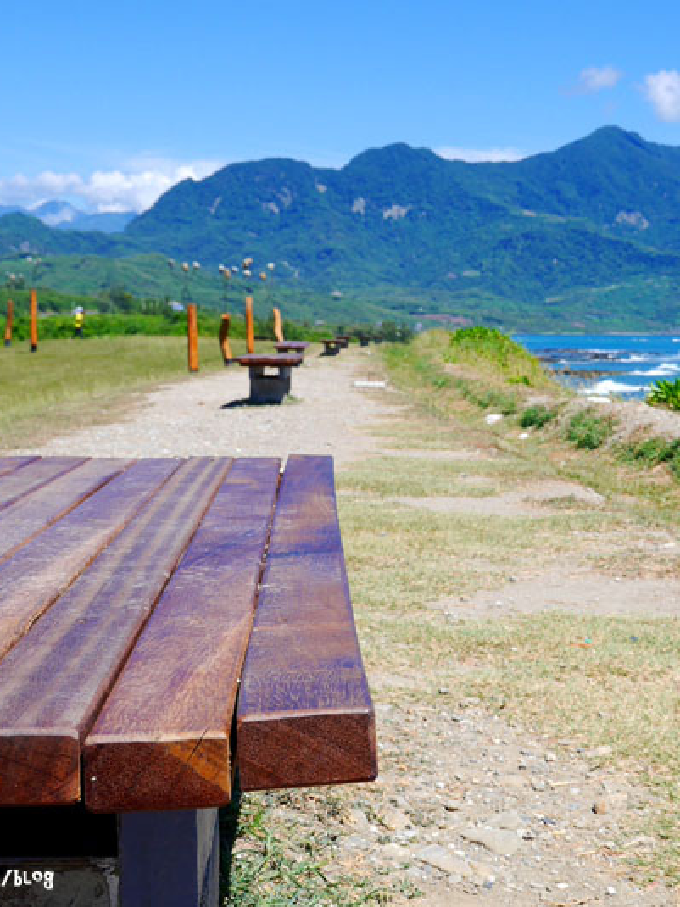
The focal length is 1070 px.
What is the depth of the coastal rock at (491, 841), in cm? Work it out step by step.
Opposite edges: (461, 835), (521, 844)
Actual span ≈ 15.8 cm
Span in pixels = √((521 − 461)² + (844 − 835)²) = 61 px
Depth = focal length × actual span ÷ span in pixels = 1070 × 15.8 ÷ 61 = 277.1 cm
